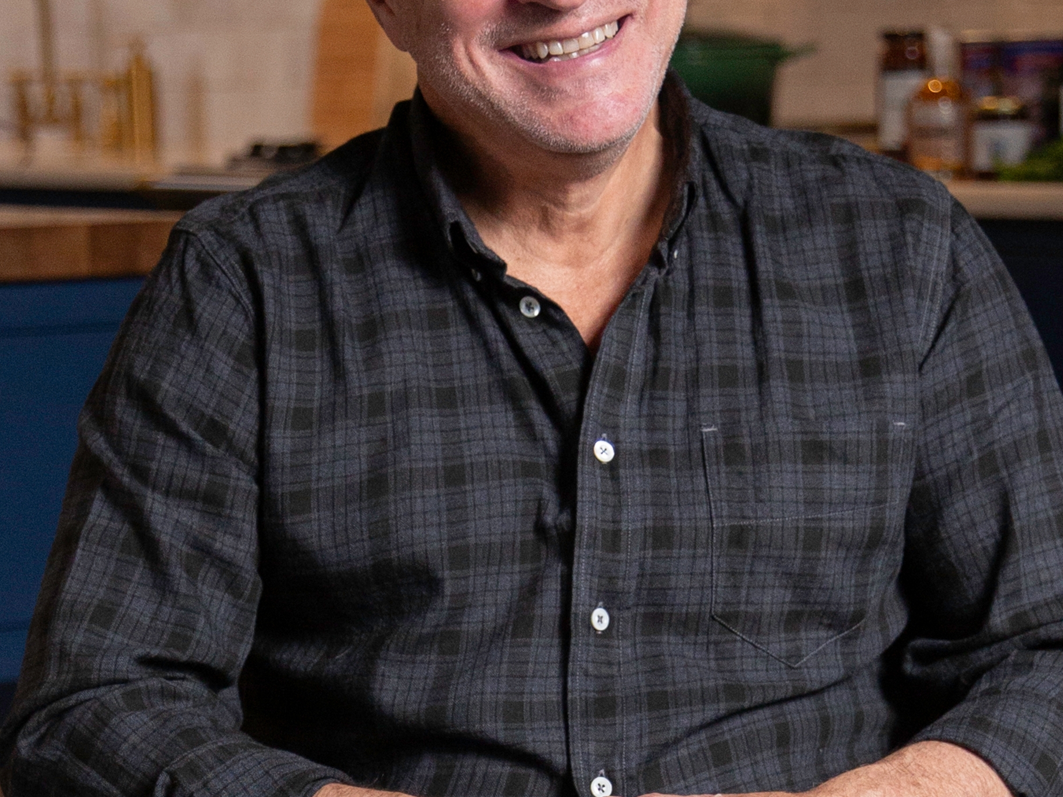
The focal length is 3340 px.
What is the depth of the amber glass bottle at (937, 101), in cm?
412.5
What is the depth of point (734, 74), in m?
4.309
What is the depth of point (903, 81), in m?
4.301
